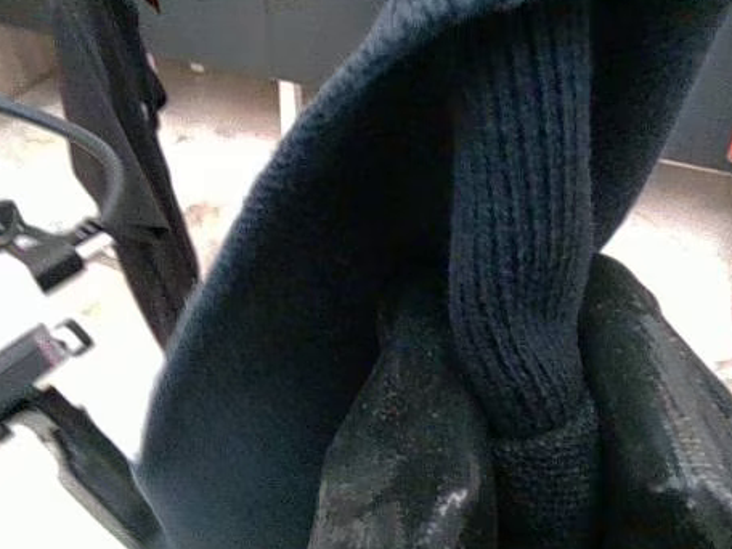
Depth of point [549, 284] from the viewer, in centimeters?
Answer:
Maybe 5.9 cm.
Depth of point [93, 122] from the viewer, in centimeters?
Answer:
Maybe 60.2 cm.
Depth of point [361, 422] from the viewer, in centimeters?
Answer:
Maybe 6.2 cm.
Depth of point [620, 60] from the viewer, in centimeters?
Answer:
Maybe 6.1 cm.
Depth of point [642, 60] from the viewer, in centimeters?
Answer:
Maybe 6.1 cm.
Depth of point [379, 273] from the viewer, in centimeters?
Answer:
Maybe 8.3 cm.
